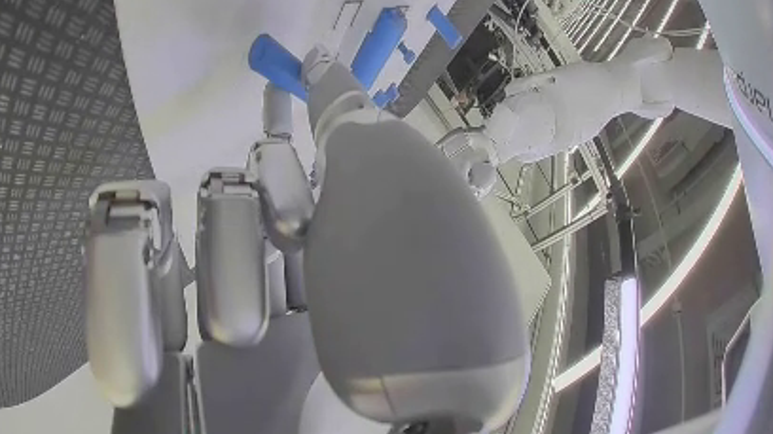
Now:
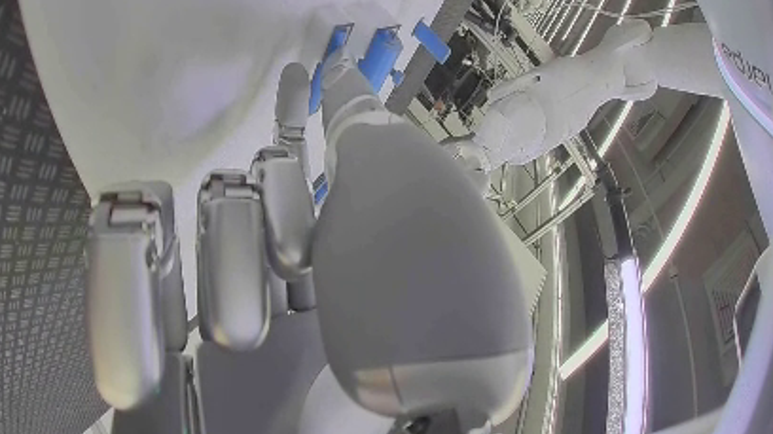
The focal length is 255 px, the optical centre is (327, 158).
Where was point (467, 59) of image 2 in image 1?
[492, 54]
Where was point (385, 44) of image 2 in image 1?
[391, 22]
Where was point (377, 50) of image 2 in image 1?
[383, 27]
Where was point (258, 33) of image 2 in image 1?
[280, 2]
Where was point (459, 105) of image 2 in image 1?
[482, 100]
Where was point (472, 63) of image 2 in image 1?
[498, 59]
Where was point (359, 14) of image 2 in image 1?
out of view
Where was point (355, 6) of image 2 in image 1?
out of view
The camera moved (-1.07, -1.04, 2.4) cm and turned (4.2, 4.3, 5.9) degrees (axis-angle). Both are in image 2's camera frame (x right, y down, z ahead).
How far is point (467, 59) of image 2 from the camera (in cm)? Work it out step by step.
Match in image 1: (492, 54)
Lens distortion: too large to triangulate
Estimated depth: about 148.5 cm
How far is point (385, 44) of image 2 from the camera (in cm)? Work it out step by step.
Match in image 1: (391, 22)
Lens distortion: too large to triangulate
Estimated depth: about 14.6 cm
